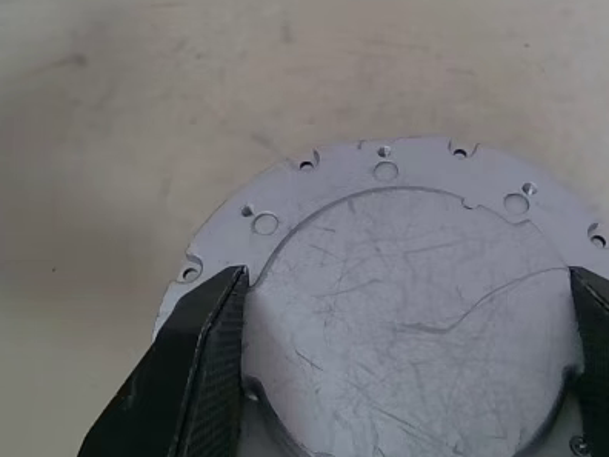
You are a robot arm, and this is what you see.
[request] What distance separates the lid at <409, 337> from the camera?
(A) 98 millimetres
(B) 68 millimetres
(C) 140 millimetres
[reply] (A) 98 millimetres
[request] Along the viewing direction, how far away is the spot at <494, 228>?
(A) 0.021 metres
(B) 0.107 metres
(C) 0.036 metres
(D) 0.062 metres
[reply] (B) 0.107 metres
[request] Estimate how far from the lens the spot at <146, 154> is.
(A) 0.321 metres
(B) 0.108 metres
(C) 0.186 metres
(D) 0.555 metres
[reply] (C) 0.186 metres
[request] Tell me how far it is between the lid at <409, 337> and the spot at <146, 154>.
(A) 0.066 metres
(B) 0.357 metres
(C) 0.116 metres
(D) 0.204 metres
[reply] (C) 0.116 metres
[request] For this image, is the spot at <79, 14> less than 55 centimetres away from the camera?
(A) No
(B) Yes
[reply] (B) Yes
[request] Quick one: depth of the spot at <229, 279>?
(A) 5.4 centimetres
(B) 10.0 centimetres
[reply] (B) 10.0 centimetres
